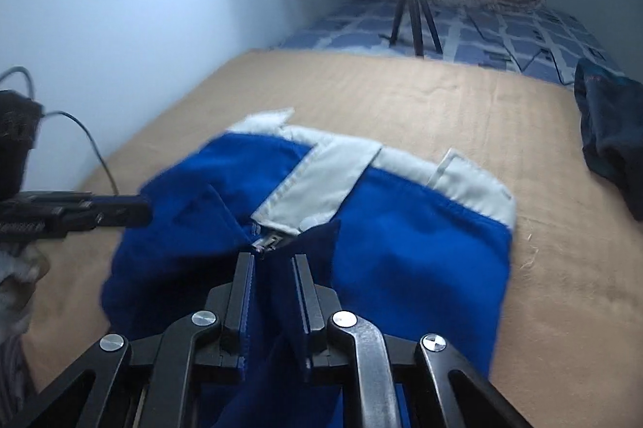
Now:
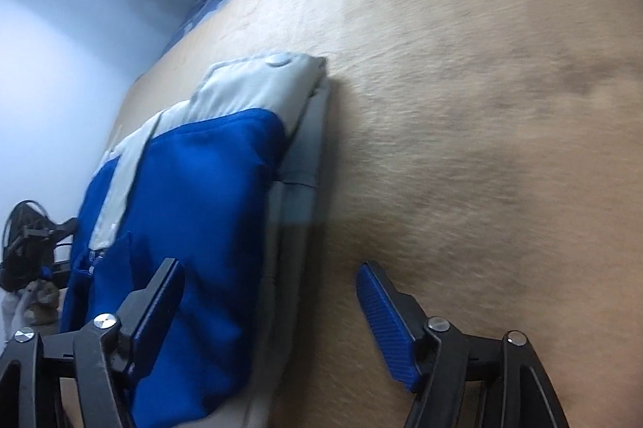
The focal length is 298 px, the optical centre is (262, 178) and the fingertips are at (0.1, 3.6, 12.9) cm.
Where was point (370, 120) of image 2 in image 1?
[530, 262]
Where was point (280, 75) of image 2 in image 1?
[511, 208]
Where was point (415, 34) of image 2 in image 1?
[557, 222]
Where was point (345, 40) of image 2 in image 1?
[517, 192]
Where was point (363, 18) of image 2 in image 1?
[529, 183]
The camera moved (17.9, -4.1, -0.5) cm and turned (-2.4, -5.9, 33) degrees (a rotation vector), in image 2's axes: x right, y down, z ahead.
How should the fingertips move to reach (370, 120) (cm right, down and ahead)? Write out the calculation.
Same point in image 1: (530, 262)
Lens distortion: too large to triangulate
Depth by eye: about 14.7 cm
Right of the camera: about 5.7 cm
Down from the camera: about -3.0 cm
Offset = (right, down, depth) - fingertips = (5.7, -3.0, 14.7) - (0.1, 3.6, 12.9) = (5.6, -6.6, 1.8) cm
If I closed now, would that point be between the fingertips? no
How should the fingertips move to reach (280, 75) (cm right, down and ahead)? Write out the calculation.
Same point in image 1: (511, 208)
Lens distortion: too large to triangulate
Depth by eye: about 16.0 cm
Right of the camera: about 1.0 cm
Down from the camera: about -5.8 cm
Offset = (right, down, depth) - fingertips = (1.0, -5.8, 16.0) - (0.1, 3.6, 12.9) = (0.9, -9.4, 3.1) cm
If I closed now, would that point be between the fingertips? no
